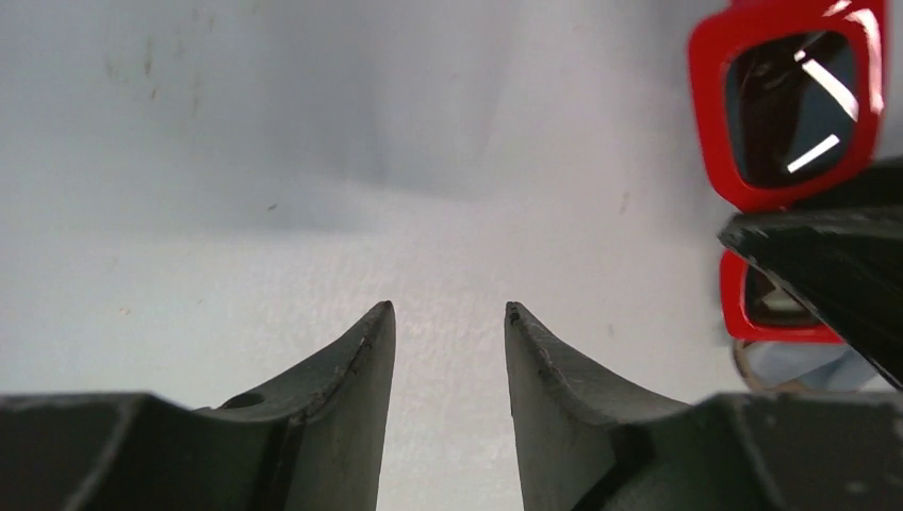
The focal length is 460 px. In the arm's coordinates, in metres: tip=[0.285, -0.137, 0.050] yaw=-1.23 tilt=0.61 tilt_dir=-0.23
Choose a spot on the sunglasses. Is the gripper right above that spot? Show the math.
Sunglasses: at (788, 106)
Spot straight below the gripper: (412, 264)
Error right in the image ≈ 0.100 m
Error up in the image ≈ 0.062 m
Image right, in the arm's axes = (cos(yaw), sin(yaw)) = (cos(-1.23), sin(-1.23)) = (0.334, -0.942)
Image up, in the arm's axes = (-sin(yaw), cos(yaw)) = (0.942, 0.334)
Move = error right · image right + error up · image up = 0.100 · (0.334, -0.942) + 0.062 · (0.942, 0.334) = (0.092, -0.073) m
New position = tip + move = (0.285, -0.137) + (0.092, -0.073) = (0.377, -0.210) m
Distance to move = √(0.092² + (-0.073)²) = 0.117 m
Lined up (within 0.02 m)? 0.117 ≥ 0.02, so no
